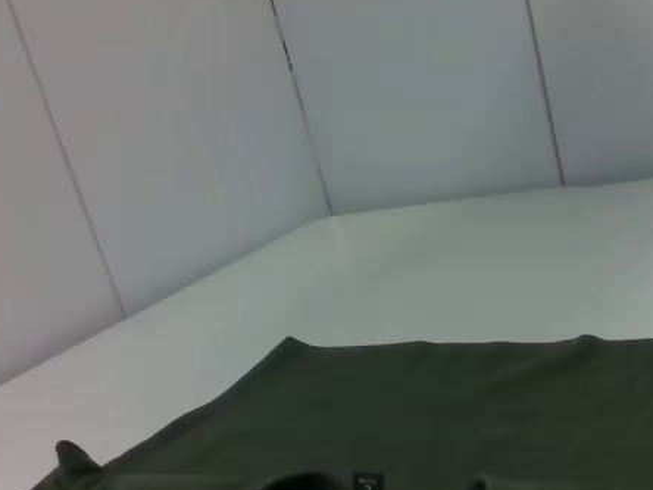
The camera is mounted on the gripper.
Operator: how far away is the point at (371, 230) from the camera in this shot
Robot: 1164 millimeters
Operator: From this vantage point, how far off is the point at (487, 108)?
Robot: 1098 millimeters
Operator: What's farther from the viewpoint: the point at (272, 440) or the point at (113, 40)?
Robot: the point at (113, 40)
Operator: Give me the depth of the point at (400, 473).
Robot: 500 millimeters
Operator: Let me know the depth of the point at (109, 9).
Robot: 1089 millimeters
